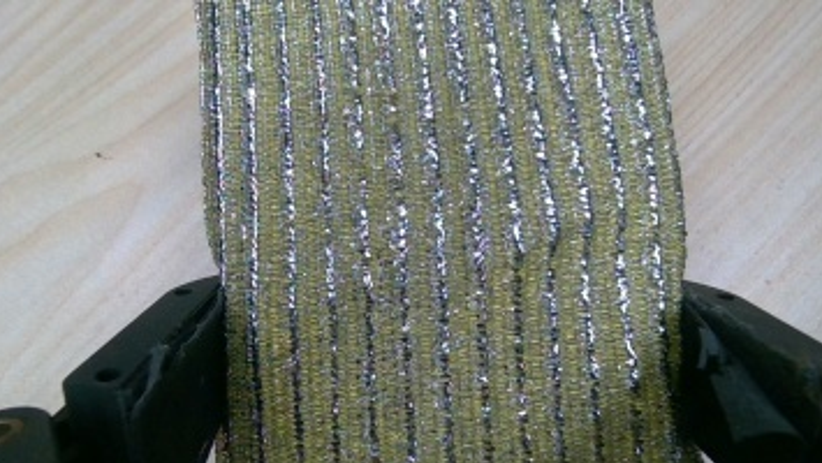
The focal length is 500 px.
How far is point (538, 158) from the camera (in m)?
0.083
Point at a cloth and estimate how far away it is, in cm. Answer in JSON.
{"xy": [445, 202], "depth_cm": 8.3}
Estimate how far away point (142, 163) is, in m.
0.142
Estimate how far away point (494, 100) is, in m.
0.085
